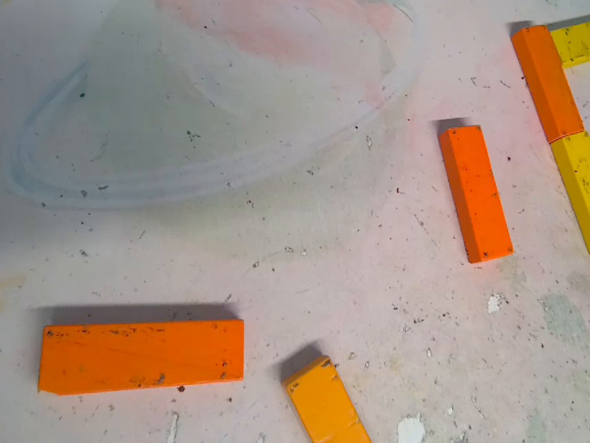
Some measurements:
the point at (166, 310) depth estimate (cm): 25.7
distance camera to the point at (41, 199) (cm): 25.2
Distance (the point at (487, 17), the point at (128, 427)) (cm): 35.4
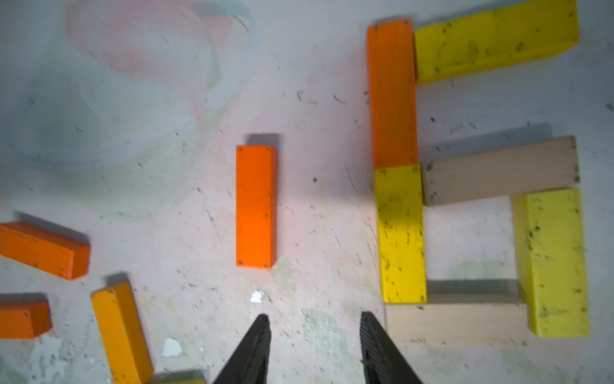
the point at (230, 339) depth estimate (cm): 19.3
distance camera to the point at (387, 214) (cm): 15.1
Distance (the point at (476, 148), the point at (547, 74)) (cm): 6.1
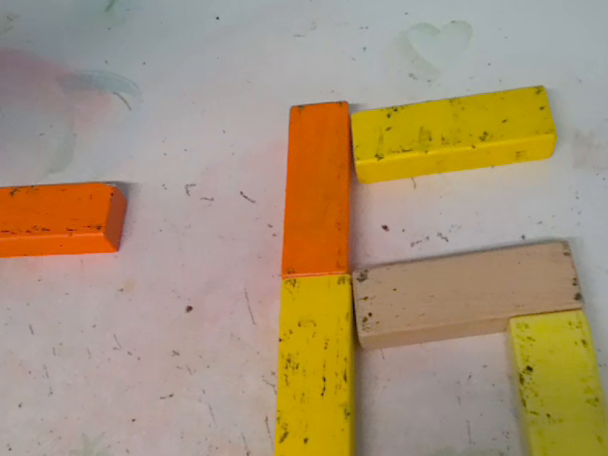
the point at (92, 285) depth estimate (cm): 29.1
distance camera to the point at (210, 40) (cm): 36.6
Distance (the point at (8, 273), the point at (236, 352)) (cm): 12.6
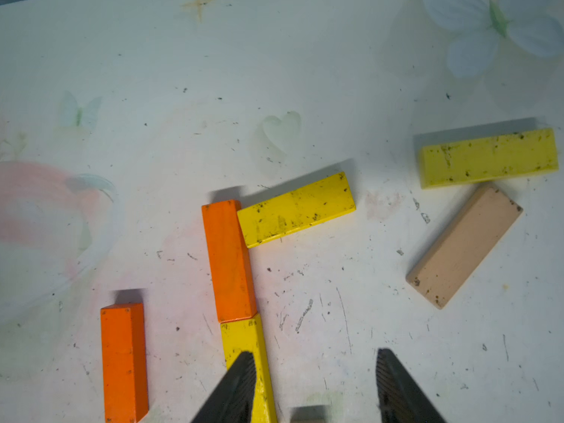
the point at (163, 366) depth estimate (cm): 23.5
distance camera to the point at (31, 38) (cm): 29.0
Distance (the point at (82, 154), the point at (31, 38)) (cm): 13.0
